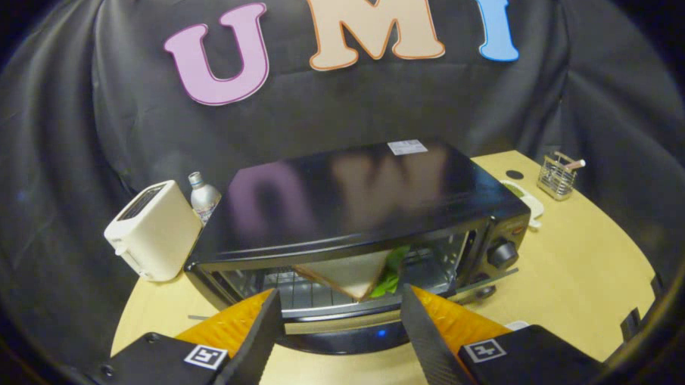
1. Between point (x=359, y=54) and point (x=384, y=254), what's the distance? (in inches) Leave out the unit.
20.2
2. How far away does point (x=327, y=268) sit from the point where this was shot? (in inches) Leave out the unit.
10.3
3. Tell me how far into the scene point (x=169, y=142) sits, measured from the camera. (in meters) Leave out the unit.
0.587
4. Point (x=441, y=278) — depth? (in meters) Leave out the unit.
0.266
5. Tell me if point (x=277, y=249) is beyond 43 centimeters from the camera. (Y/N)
N
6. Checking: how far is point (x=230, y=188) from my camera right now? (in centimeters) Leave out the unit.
29.1
